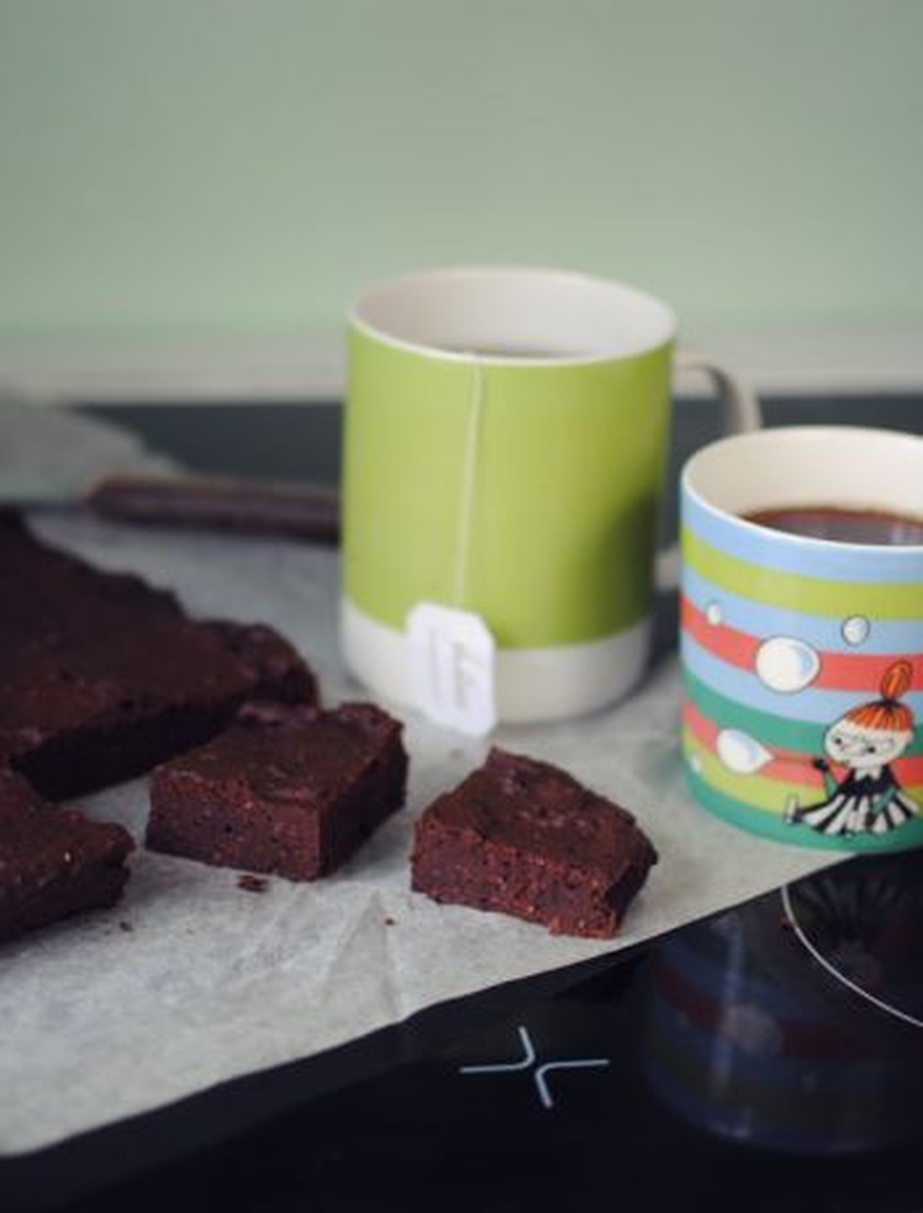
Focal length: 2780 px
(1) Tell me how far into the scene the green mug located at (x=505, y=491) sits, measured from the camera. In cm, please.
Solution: 69.5
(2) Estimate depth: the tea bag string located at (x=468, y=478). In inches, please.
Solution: 27.3
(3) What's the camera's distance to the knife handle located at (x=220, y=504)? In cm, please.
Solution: 81.1
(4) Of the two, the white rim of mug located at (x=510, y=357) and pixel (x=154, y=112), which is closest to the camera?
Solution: white rim of mug located at (x=510, y=357)
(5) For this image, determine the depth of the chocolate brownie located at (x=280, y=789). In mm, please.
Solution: 651
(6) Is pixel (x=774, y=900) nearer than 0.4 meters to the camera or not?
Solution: No.
